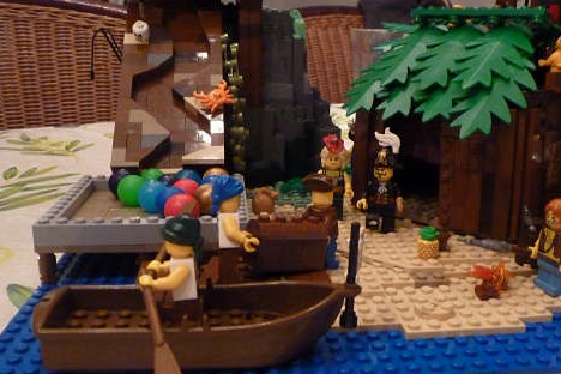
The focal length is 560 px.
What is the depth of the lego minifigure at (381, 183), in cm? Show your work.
Endpoints: (397, 136), (372, 229)
Actual size ≈ 5.3 cm
Size in pixels = √((397 - 372)² + (229 - 136)²) = 96 px
Distance = focal length · actual size / size in pixels = 560 · 5.3 / 96 = 30.9 cm
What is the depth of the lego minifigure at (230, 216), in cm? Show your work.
Endpoints: (228, 175), (248, 252)
Actual size ≈ 3.3 cm
Size in pixels = √((248 - 228)² + (252 - 175)²) = 80 px
Distance = focal length · actual size / size in pixels = 560 · 3.3 / 80 = 23.1 cm
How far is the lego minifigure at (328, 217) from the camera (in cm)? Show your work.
Endpoints: (318, 173), (324, 268)
Actual size ≈ 4.4 cm
Size in pixels = √((324 - 318)² + (268 - 173)²) = 95 px
Distance = focal length · actual size / size in pixels = 560 · 4.4 / 95 = 25.9 cm
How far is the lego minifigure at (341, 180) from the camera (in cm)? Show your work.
Endpoints: (331, 133), (339, 219)
Actual size ≈ 5.0 cm
Size in pixels = √((339 - 331)² + (219 - 133)²) = 86 px
Distance = focal length · actual size / size in pixels = 560 · 5.0 / 86 = 32.6 cm
